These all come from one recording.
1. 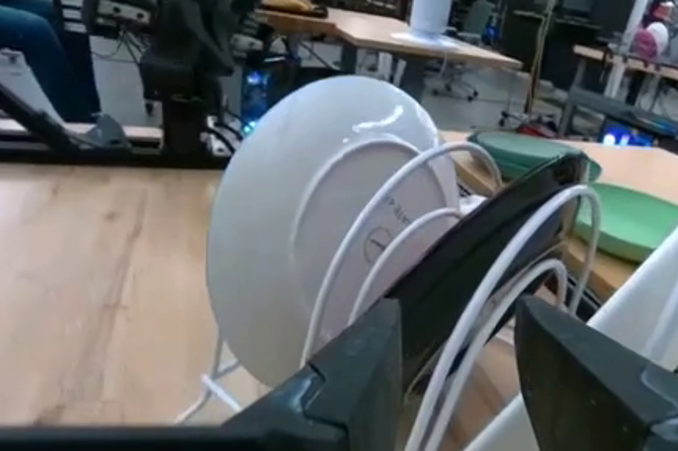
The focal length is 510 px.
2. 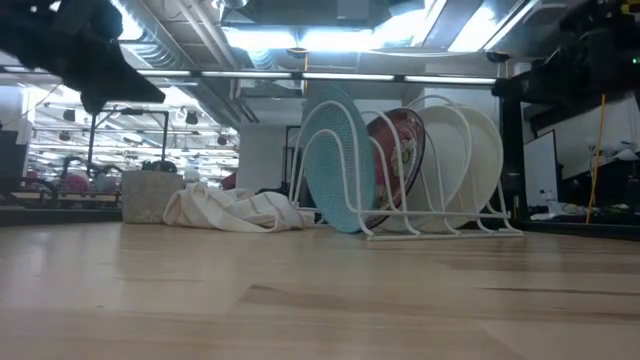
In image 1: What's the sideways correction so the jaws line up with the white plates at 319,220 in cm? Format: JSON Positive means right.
{"right_cm": -5.1}
